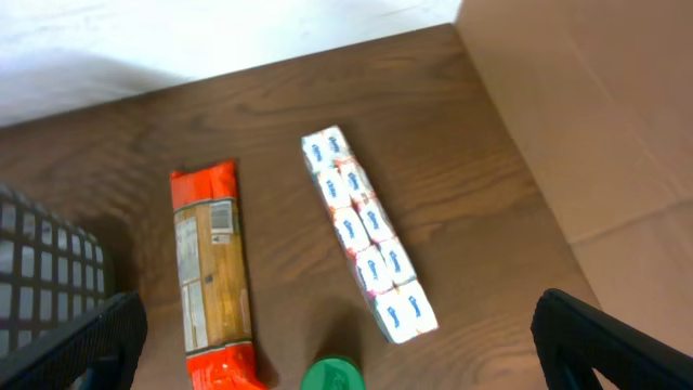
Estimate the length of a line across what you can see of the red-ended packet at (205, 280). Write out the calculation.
Actual span ≈ 7.9 cm
Edge pixels: (179, 284), (245, 275)
Span in pixels = √((245 - 179)² + (284 - 275)²) = 67 px
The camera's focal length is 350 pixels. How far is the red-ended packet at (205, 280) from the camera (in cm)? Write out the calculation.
Depth = focal length × actual span / span in pixels = 350 × 7.9 / 67 = 41.3 cm
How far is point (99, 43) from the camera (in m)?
0.468
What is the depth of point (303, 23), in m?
0.533
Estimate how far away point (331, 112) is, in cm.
55.3
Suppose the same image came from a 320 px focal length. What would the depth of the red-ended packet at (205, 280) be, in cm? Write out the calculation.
Depth = focal length × actual span / span in pixels = 320 × 7.9 / 67 = 37.7 cm
